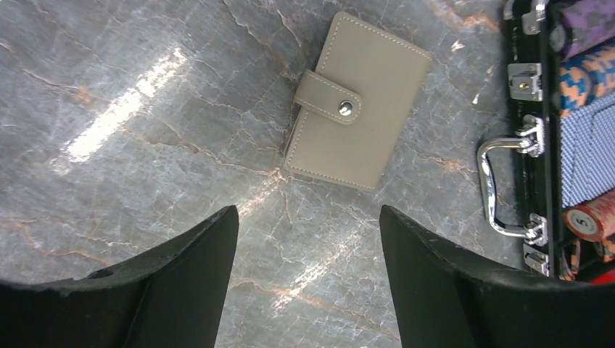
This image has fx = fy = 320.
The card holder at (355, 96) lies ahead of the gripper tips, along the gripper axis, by 3.4 inches.
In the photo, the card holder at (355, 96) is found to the right of the gripper.
